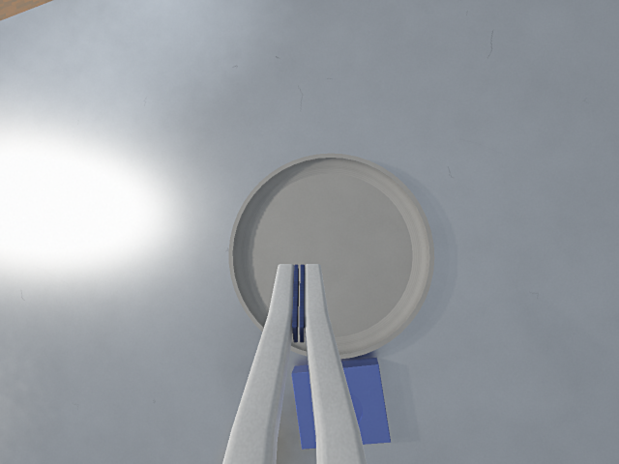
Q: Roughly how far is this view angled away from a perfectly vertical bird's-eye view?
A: 7°
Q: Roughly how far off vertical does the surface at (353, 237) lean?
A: 90°
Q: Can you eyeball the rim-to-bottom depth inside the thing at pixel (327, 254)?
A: 10 mm
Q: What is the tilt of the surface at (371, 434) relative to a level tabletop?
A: 0°
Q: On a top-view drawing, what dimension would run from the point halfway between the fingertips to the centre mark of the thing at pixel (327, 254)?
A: 7 mm
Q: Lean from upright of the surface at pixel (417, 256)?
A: 66°
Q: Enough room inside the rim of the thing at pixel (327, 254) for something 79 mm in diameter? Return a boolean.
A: True
